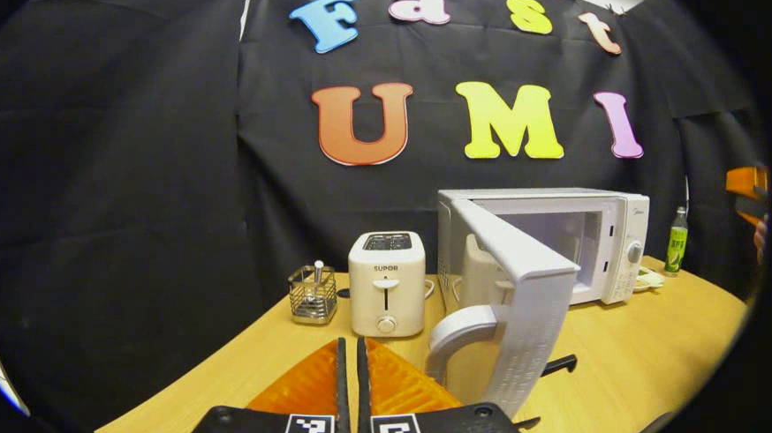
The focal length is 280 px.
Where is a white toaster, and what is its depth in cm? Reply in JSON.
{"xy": [386, 253], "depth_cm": 42.5}
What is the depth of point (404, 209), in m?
0.817
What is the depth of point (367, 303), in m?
0.426
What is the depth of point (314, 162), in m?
0.827
